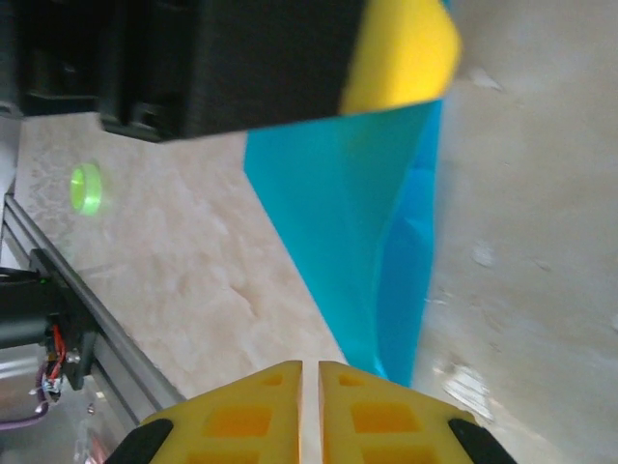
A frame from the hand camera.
distance from camera to the spot at [250, 362]?
(1) 191 mm (2) 406 mm (3) 862 mm
=> (1) 191 mm
Which one is farther, camera-wise: the folded turquoise paper at [357, 222] or the green disc at [86, 188]?
(1) the green disc (2) the folded turquoise paper
=> (1) the green disc
The spot at [146, 311] — depth?
(1) 448 mm (2) 267 mm (3) 751 mm (4) 1258 mm
=> (2) 267 mm
How far is the spot at [250, 362] located from the folded turquoise paper at [357, 222]?
(1) 96 mm (2) 45 mm (3) 66 mm
=> (1) 96 mm
How far back from the lens is the spot at [287, 297]?
(1) 95 mm (2) 174 mm
=> (2) 174 mm
I want to know how far the spot at [307, 61] is from the camera.
(1) 25 mm (2) 44 mm (3) 77 mm
=> (3) 77 mm
